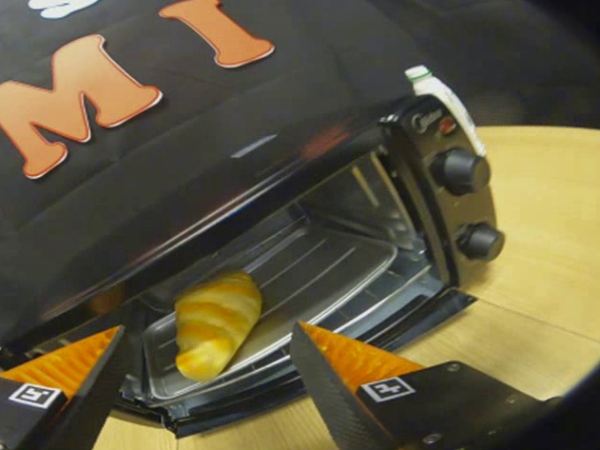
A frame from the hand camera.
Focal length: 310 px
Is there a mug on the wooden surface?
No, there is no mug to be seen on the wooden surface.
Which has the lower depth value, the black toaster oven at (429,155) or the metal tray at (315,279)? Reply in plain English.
Comparing how far the black toaster oven at (429,155) and the metal tray at (315,279) are from the camera, the nearer is the black toaster oven.
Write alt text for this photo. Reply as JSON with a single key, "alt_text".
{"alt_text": "A gripper with orange-lined jaws in front of an open black toaster oven with a bread roll on the metal tray inside."}
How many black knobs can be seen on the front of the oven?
Two black knobs can be seen on the oven.
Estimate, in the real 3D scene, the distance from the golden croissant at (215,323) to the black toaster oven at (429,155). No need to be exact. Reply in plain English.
distance from the golden croissant at (215,323) to the black toaster oven at (429,155) is roughly 19 cm
